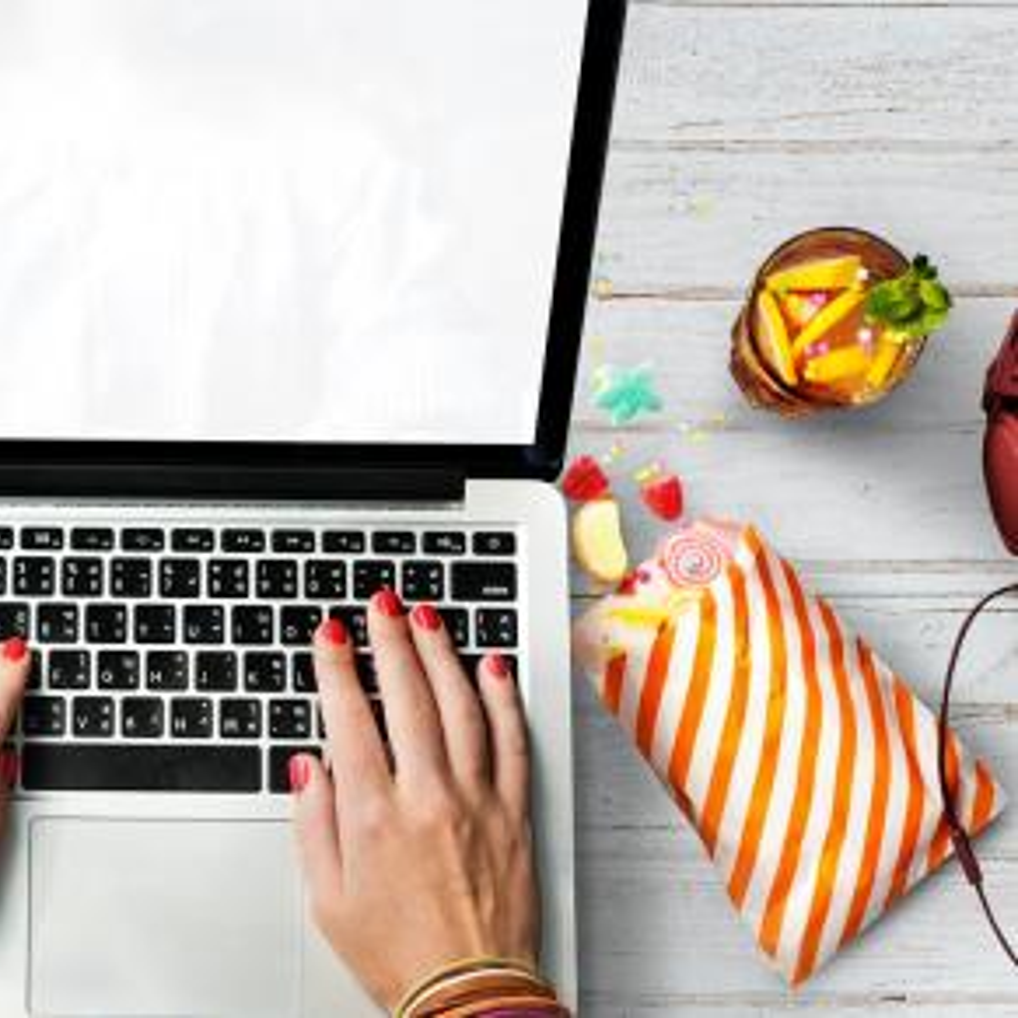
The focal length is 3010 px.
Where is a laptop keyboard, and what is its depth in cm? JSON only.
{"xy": [166, 627], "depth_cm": 116.6}
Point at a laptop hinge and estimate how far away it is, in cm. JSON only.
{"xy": [159, 484], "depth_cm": 117.2}
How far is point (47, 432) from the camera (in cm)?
117.3
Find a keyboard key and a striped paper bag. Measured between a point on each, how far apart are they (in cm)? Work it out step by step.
Keyboard key: pixel (141, 767), depth ≈ 116.1 cm
Striped paper bag: pixel (778, 739), depth ≈ 122.9 cm
Gap across the image ≈ 26.0 cm
Depth gap = 122.9 − 116.1 = 6.8 cm
Straight-line distance = √(gap across the image² + depth gap²) = √(26.0² + 6.8²) = 26.9 cm
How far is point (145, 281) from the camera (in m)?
1.16
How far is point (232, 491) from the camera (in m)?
1.18
